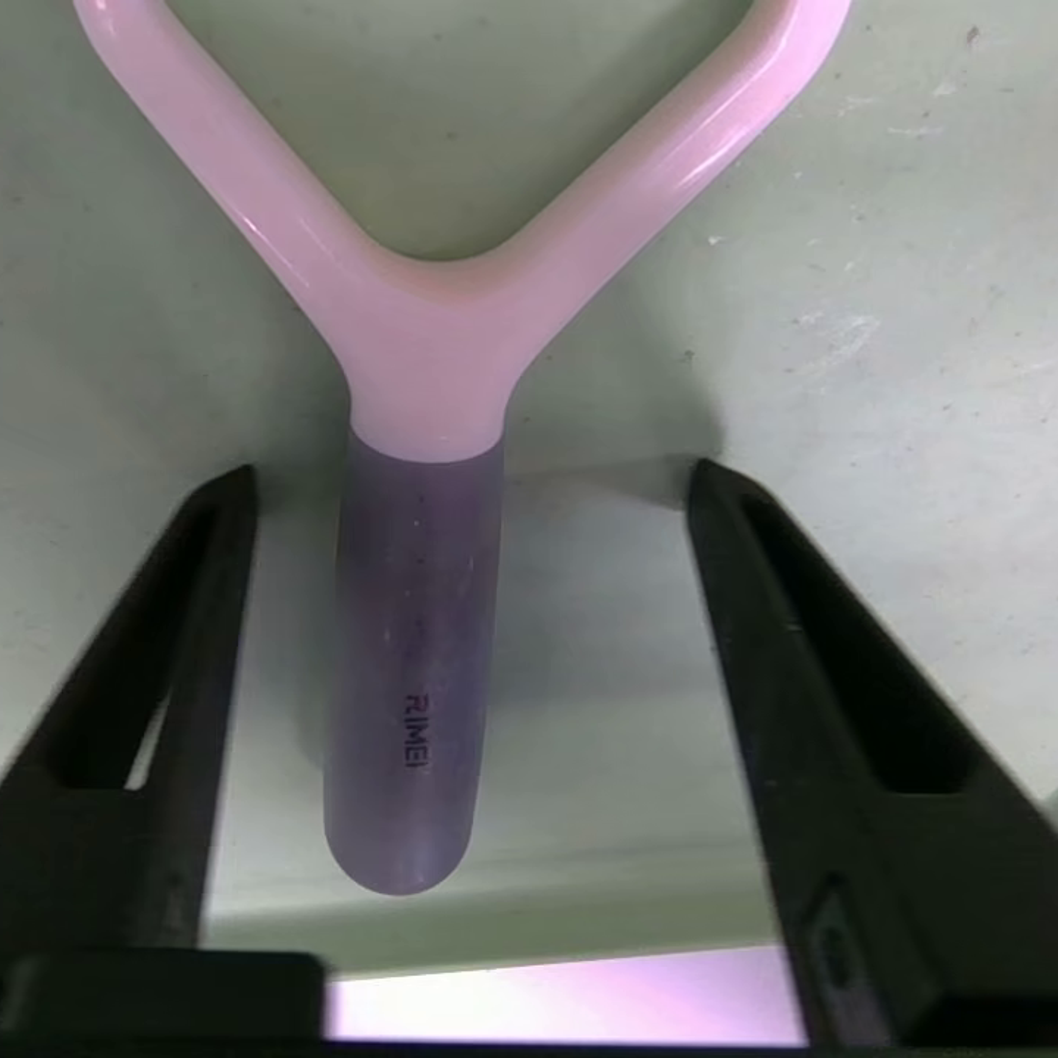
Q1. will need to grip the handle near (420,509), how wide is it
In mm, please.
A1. 19 mm

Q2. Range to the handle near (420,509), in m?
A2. 0.107 m

